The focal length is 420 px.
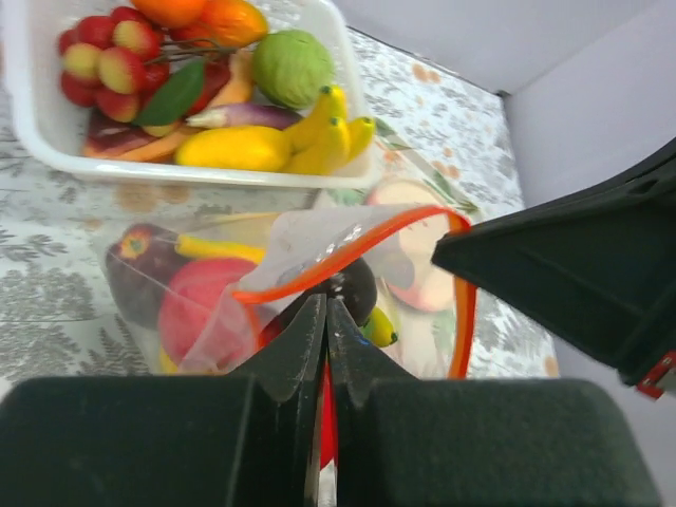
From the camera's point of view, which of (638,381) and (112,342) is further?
(112,342)

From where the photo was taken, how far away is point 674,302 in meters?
0.14

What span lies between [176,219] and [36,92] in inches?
6.40

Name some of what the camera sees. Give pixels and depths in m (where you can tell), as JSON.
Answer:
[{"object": "white basket", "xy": [128, 174], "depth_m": 0.331}, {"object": "zipper", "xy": [364, 241], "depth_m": 0.180}, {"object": "bag", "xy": [160, 286]}]

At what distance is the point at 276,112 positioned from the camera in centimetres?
49.0

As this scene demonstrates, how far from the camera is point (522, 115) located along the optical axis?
91.9 cm

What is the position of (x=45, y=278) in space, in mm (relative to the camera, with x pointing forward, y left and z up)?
(369, 256, -19)

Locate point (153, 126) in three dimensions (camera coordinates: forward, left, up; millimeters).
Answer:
(401, 171, 128)

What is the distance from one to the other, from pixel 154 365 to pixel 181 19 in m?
0.34

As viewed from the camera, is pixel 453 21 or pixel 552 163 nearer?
pixel 453 21

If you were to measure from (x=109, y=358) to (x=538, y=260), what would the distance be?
1.213 feet

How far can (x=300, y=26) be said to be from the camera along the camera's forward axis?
534 millimetres

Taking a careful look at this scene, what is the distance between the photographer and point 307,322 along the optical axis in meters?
0.12

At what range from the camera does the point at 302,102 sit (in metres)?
0.49

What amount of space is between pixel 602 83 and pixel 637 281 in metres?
0.83

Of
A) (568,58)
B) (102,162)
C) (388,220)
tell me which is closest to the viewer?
(388,220)

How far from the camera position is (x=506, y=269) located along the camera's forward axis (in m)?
0.17

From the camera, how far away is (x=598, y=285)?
15.6 centimetres
